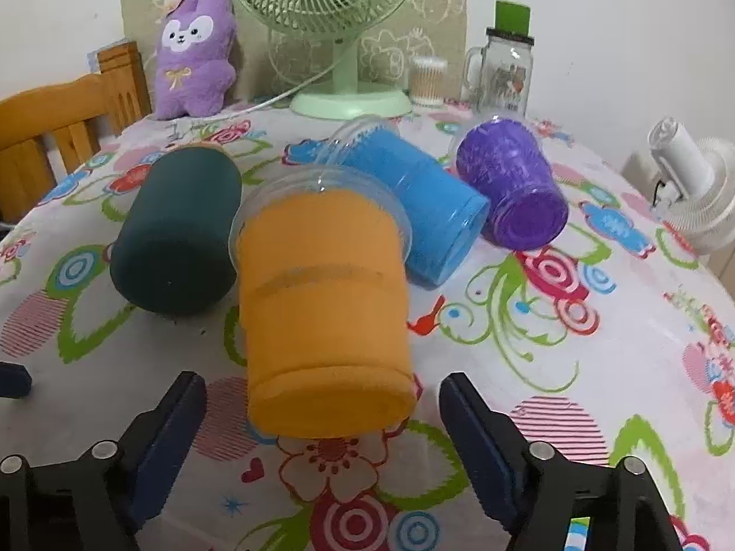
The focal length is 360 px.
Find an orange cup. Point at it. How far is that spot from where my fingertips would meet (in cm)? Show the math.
Where the fingertips would meet: pixel (325, 380), depth ≈ 12.9 cm
Orange cup: pixel (326, 315), depth ≈ 10.0 cm
Forward = object depth − fingertip depth = 10.0 − 12.9 = -2.9 cm
Right of the fingertips ≈ 0.0 cm
Down from the fingertips ≈ -2.7 cm
Total distance = √(forward² + right² + down²) = √((-2.9)² + 0.0² + (-2.7)²) = 4.0 cm
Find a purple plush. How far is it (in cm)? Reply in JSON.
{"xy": [194, 55], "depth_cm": 42.3}
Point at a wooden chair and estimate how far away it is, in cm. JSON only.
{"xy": [47, 125], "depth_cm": 52.0}
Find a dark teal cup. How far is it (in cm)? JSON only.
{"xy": [177, 234], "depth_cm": 14.9}
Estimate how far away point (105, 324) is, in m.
0.173
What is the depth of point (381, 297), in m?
0.108
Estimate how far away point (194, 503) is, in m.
0.106
